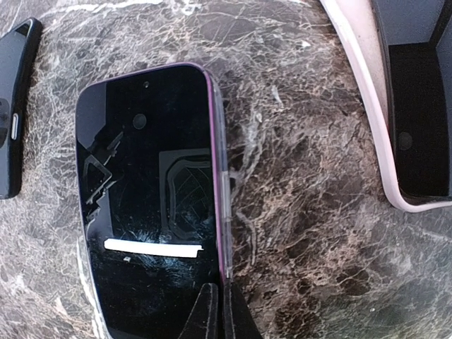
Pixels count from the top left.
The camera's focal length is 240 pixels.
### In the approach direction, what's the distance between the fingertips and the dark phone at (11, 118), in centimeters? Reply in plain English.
About 7.0 cm, forward only.

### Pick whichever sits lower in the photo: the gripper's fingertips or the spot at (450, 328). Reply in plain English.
In the photo, the spot at (450, 328) appears lower than the gripper's fingertips.

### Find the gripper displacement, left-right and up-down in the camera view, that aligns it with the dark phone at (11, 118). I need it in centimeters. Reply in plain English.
I'd say 15.2 cm to the left and 6.6 cm up.

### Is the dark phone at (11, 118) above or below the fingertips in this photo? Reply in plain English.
The dark phone at (11, 118) appears above the fingertips in the photo.

